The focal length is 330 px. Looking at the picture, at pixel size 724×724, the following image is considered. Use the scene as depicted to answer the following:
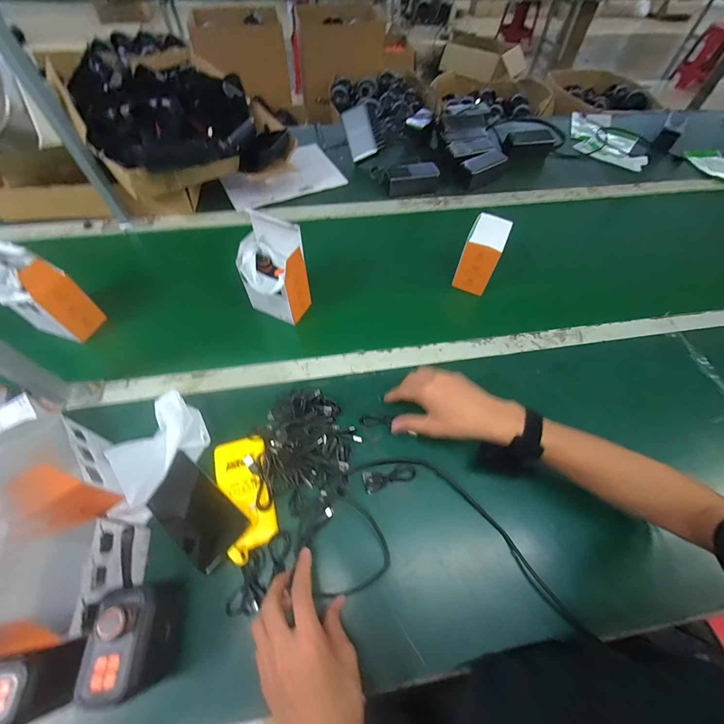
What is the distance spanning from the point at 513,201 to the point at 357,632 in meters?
0.975

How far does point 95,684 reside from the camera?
27.8cm

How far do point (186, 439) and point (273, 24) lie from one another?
2.538m

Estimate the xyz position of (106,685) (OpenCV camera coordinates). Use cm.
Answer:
(-21.5, 27.3, 27.8)

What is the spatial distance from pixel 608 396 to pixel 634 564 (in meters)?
0.246

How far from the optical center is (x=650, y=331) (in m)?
0.632

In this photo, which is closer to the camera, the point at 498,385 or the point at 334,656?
the point at 334,656

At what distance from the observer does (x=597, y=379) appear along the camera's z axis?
56.2cm

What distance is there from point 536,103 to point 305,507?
8.213 ft

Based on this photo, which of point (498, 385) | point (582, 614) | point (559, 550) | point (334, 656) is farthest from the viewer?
point (498, 385)

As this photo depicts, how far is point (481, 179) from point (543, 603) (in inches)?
33.96

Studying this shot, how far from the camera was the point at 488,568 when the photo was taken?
1.390ft

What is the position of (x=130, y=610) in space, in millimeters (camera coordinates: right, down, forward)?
(-215, 230, 307)

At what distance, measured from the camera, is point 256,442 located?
480 millimetres

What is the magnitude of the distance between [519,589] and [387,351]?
0.380 metres

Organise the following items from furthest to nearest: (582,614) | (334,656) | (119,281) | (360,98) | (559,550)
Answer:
(360,98)
(119,281)
(559,550)
(582,614)
(334,656)

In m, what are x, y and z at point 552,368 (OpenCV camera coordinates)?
(0.325, 0.010, 0.565)

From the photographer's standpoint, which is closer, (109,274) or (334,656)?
(334,656)

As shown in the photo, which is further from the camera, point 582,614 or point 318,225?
point 318,225

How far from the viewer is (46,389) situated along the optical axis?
1.579 ft

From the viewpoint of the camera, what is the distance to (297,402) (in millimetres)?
497

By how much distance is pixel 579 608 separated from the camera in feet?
1.284

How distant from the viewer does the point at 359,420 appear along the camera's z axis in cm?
51.4
